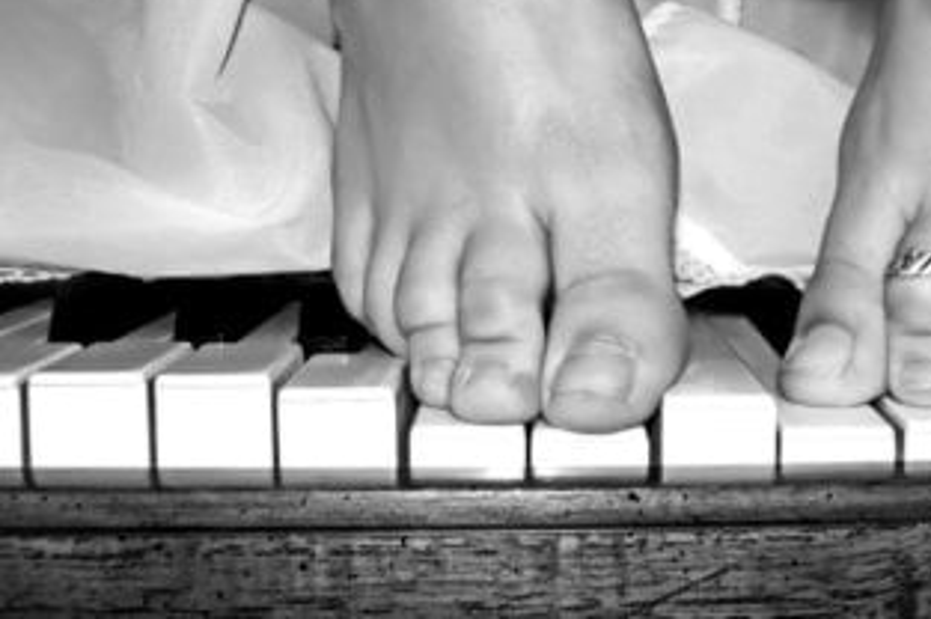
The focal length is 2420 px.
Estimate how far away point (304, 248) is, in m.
0.535
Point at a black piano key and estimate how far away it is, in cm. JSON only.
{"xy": [227, 305], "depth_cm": 50.4}
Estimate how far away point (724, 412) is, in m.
0.440
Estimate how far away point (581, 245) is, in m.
0.503
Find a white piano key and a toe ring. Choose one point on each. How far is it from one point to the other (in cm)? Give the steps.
White piano key: at (813, 424), depth: about 44.3 cm
Toe ring: at (926, 269), depth: about 50.9 cm
Difference in the image plane: about 3.8 cm
Depth difference = 50.9 - 44.3 = 6.6 cm
Distance = sqrt(difference in the image plane^2 + depth difference^2) = sqrt(3.8^2 + 6.6^2) = 7.6 cm
